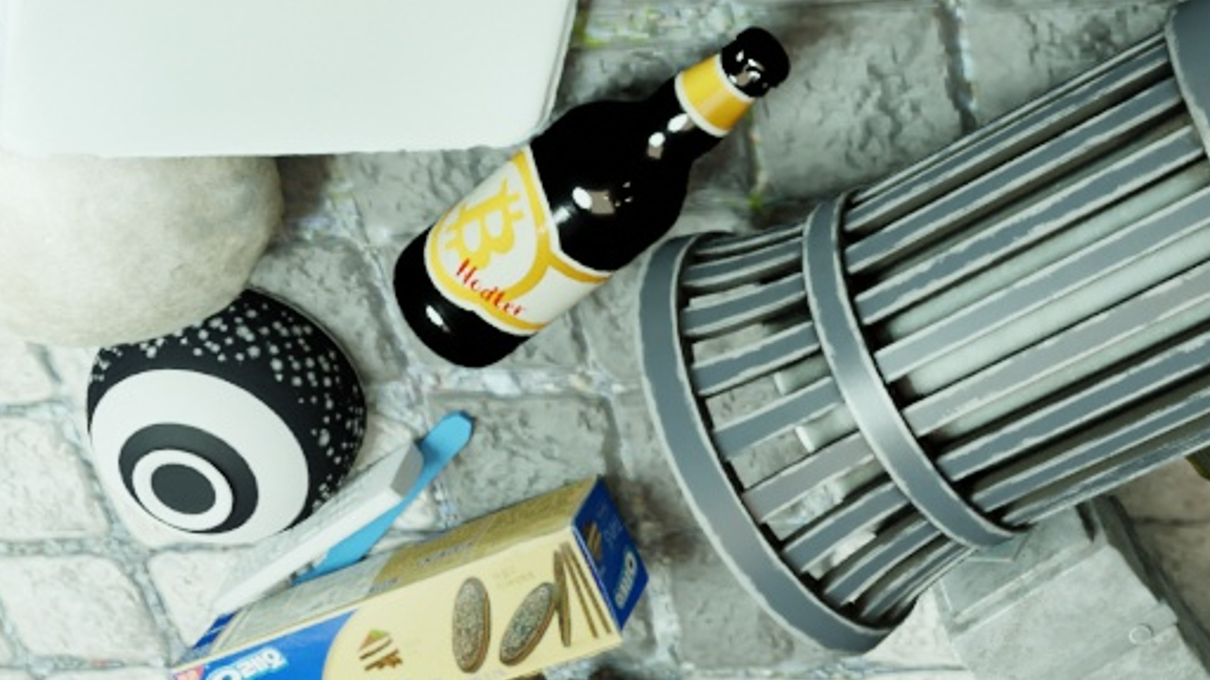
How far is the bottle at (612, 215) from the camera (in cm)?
81.0
